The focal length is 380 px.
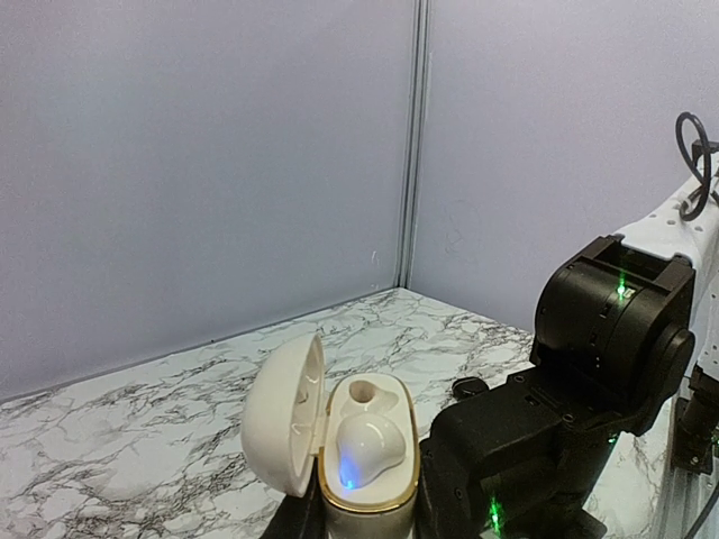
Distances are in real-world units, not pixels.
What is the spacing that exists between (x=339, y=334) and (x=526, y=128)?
590 millimetres

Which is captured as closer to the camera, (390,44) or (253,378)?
(253,378)

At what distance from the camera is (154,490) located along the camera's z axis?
31.7 cm

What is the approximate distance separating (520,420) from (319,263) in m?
0.70

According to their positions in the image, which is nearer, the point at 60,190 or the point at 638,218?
the point at 60,190

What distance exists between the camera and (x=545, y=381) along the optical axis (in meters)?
0.18

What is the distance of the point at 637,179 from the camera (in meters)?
0.59

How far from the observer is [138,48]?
1.441 feet

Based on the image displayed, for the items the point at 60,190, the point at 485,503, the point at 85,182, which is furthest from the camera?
the point at 85,182

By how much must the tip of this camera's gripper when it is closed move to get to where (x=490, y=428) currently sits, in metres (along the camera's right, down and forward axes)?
(0.053, 0.013, 0.058)

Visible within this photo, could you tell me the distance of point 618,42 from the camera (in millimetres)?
540

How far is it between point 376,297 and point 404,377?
35.7 centimetres

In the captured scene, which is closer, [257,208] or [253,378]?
[253,378]

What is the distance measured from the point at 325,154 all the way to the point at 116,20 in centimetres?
48.6

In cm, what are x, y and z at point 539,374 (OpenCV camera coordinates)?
(9.5, 5.4, 18.9)

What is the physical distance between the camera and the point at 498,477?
0.476 feet

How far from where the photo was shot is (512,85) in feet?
2.41

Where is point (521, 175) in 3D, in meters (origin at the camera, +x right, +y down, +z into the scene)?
(0.342, -0.222, 0.769)

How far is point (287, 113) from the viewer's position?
26.25 inches

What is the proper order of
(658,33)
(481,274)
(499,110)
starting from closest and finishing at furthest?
(658,33) < (499,110) < (481,274)

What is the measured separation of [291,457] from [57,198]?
1.893 ft

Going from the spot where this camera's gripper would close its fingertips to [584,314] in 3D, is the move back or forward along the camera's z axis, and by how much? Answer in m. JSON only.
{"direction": "forward", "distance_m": 0.070}

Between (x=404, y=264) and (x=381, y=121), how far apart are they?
0.39 metres

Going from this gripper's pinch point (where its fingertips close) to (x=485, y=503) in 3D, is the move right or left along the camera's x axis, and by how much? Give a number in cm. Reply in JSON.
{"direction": "right", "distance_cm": 5.2}

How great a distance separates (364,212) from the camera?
886 millimetres

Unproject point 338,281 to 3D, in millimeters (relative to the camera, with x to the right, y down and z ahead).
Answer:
(-64, 11, 877)

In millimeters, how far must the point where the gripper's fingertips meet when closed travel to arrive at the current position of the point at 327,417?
20
